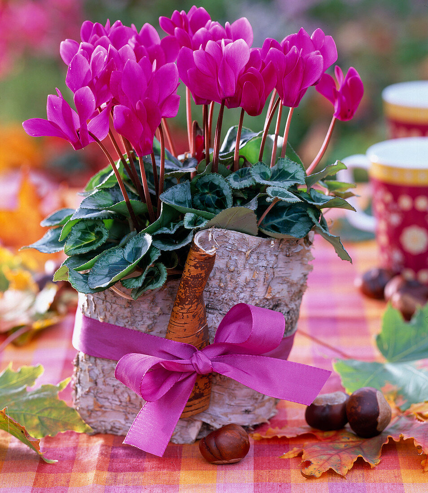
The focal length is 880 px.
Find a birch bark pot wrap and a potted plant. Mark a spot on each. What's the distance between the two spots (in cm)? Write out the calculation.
Birch bark pot wrap: pixel (152, 315), depth ≈ 53.7 cm
Potted plant: pixel (192, 183), depth ≈ 52.8 cm
Gap in the image plane ≈ 8.4 cm
Depth gap = 53.7 − 52.8 = 0.9 cm
Total distance = √(gap in the image plane² + depth gap²) = √(8.4² + 0.9²) = 8.4 cm
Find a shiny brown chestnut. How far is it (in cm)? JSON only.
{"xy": [225, 444], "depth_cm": 52.2}
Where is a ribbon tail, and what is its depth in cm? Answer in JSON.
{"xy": [273, 376], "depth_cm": 53.2}
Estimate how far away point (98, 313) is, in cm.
54.1
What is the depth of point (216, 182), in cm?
51.8
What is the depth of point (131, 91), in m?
0.474
